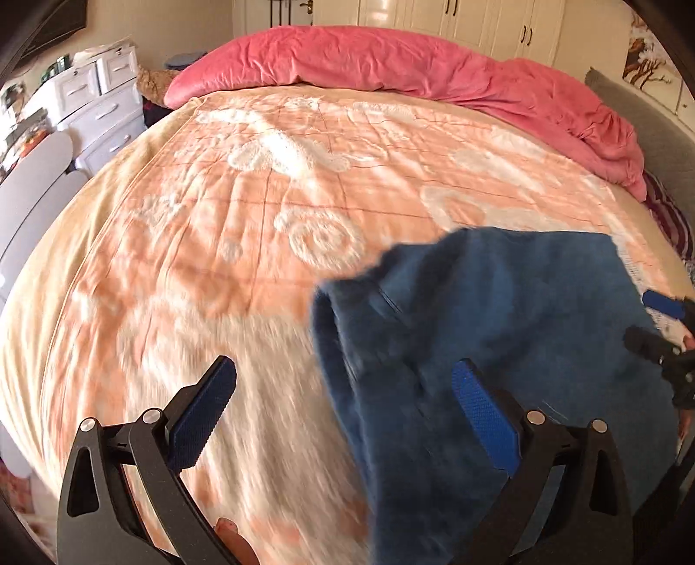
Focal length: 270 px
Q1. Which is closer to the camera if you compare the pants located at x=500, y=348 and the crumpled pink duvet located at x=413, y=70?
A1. It's the pants.

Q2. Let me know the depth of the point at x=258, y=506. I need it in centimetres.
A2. Around 9.8 centimetres.

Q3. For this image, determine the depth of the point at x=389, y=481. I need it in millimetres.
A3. Its depth is about 96 millimetres.

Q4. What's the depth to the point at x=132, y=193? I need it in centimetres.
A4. The camera is 22.6 centimetres from the point at x=132, y=193.

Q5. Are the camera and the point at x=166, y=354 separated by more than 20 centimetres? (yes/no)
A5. no

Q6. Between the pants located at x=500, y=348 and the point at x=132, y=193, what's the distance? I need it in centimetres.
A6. Approximately 38.5 centimetres.

